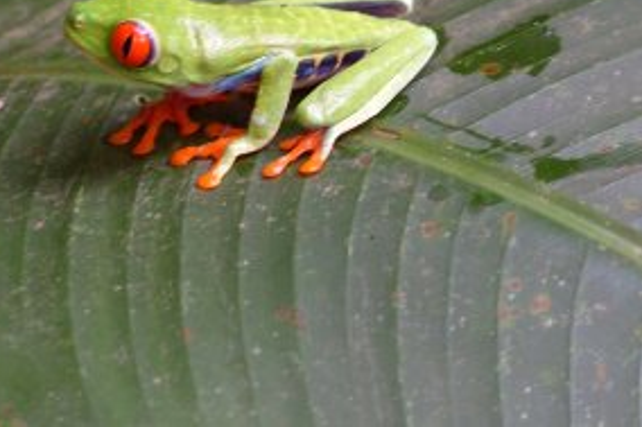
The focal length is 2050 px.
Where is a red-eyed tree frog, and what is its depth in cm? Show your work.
Location: (252, 62)
Edge pixels: (66, 35), (419, 71)
Apparent size = √((419 − 66)² + (71 − 35)²) = 355 px
True size ≈ 5.1 cm
Depth = focal length × true size / apparent size = 2050 × 5.1 / 355 = 29.5 cm
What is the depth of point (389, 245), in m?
0.266
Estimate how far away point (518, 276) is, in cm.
25.9
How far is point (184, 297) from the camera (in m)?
0.269
